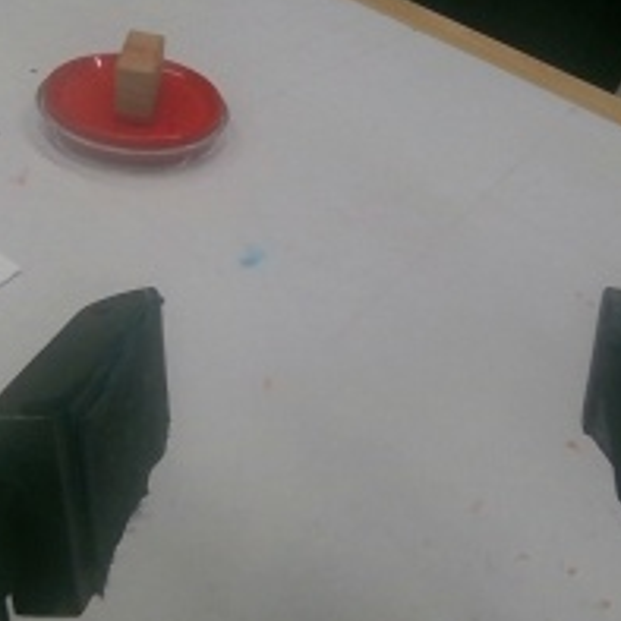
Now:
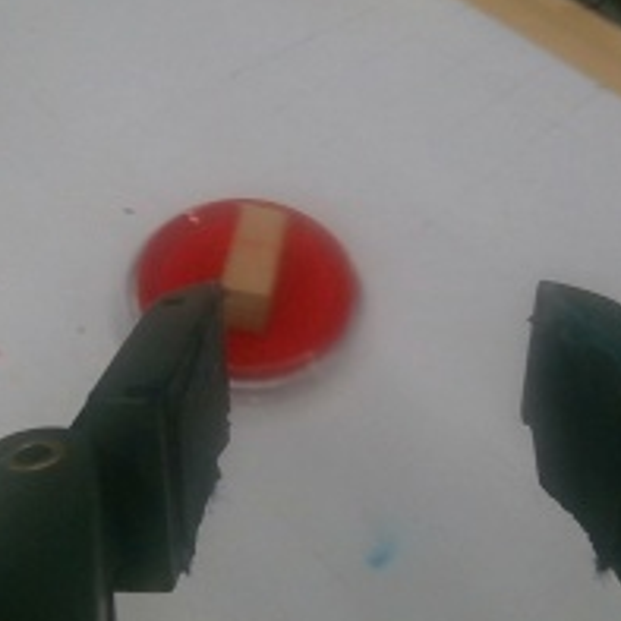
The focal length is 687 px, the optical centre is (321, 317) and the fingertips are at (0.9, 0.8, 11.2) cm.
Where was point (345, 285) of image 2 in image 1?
[215, 105]
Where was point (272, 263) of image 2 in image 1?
[155, 65]
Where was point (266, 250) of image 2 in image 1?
[150, 54]
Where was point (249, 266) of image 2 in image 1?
[136, 59]
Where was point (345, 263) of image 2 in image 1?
[215, 93]
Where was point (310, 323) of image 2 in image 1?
[188, 123]
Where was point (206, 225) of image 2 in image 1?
[100, 65]
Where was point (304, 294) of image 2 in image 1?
[182, 106]
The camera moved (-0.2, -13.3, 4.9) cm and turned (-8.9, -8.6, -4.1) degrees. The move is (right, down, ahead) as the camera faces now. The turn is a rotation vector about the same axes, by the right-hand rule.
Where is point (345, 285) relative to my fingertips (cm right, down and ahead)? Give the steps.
Match in image 1: (215, 105)
Lens distortion: small
Without the rotation = (215, 105) rotated by (8.9, 8.6, 4.1) degrees = (336, -20)
Parallax in y = -20 - 285 = -305 px
Pixels from centre = -20 - 317 = -337 px
Depth = (focal length * move down - pixels from centre * move ahead) / parallax = (687 * (-13.3) - (-337) * 4.9) / (-305) = (-9137.1 - (-1651.3)) / (-305) = -7485.8 / (-305) = 24.5 cm
Right of the camera = (x - centre x) * depth / focal length = (345 - 321) * 24.5 / 687 = 0.9 cm
Down from the camera = (y - centre y) * depth / focal length = (285 - 317) * 24.5 / 687 = -1.1 cm
Offset = (right, down, depth) - fingertips = (0.9, -1.1, 24.5) - (0.9, 0.8, 11.2) = (0.0, -1.9, 13.3) cm
Would the fingertips close on that exact spot? no
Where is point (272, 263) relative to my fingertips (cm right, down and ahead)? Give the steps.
Match in image 1: (155, 65)
Lens distortion: small
Without the rotation = (155, 65) rotated by (8.9, 8.6, 4.1) degrees = (276, -65)
Parallax in y = -65 - 263 = -328 px
Pixels from centre = -65 - 317 = -382 px
Depth = (focal length * move down - pixels from centre * move ahead) / parallax = (687 * (-13.3) - (-382) * 4.9) / (-328) = (-9137.1 - (-1871.8)) / (-328) = -7265.3 / (-328) = 22.2 cm
Right of the camera = (x - centre x) * depth / focal length = (272 - 321) * 22.2 / 687 = -1.6 cm
Down from the camera = (y - centre y) * depth / focal length = (263 - 317) * 22.2 / 687 = -1.7 cm
Offset = (right, down, depth) - fingertips = (-1.6, -1.7, 22.2) - (0.9, 0.8, 11.2) = (-2.5, -2.5, 11.0) cm
Would the fingertips close on that exact spot? no
